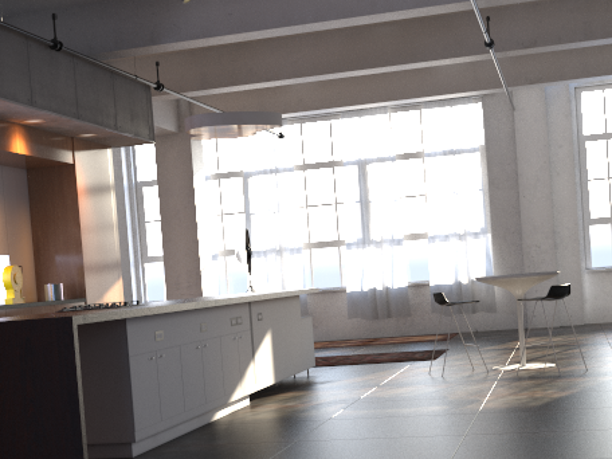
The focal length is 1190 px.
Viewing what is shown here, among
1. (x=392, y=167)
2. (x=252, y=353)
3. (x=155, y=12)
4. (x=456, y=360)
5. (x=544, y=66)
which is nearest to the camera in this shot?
(x=252, y=353)

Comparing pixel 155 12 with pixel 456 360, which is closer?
pixel 155 12

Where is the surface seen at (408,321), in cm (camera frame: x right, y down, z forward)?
(169, 153, 1974)

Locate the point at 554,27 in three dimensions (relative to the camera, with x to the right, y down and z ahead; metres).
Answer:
(2.78, -2.25, 13.88)

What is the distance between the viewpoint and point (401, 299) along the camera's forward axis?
64.2 ft

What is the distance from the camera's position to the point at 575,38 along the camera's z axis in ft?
45.4

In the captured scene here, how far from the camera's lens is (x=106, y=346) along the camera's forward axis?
24.6ft

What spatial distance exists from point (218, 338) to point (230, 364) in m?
0.37

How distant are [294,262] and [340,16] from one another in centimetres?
899

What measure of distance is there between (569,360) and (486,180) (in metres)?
7.36

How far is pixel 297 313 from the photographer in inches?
484

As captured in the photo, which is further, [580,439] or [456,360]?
[456,360]

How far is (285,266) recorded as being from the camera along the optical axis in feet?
66.1

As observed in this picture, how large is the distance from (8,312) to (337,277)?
10.2 m

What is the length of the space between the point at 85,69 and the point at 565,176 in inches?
393

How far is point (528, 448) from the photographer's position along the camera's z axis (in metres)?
6.79

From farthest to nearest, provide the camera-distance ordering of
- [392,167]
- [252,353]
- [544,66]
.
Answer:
[392,167]
[544,66]
[252,353]

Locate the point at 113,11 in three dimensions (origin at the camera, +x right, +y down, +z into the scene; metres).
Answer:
(-1.92, -2.15, 11.93)

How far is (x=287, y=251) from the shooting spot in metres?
20.2

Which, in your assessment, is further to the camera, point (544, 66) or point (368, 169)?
point (368, 169)

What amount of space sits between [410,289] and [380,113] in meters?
2.93

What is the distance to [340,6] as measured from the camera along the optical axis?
1145 cm

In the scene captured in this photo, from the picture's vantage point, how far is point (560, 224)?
1929 cm
